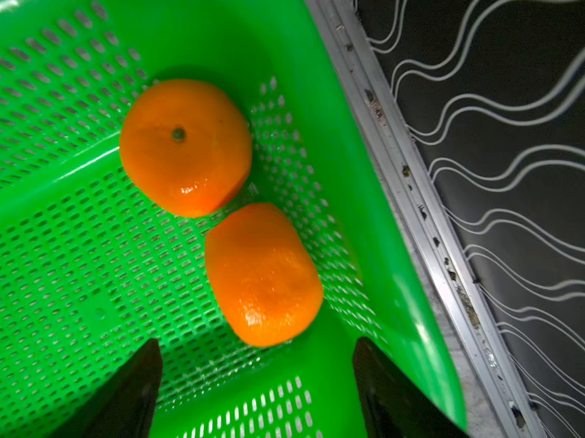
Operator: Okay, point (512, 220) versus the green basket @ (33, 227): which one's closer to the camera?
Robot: Pretty sure it's the green basket @ (33, 227).
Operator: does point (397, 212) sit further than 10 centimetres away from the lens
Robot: yes
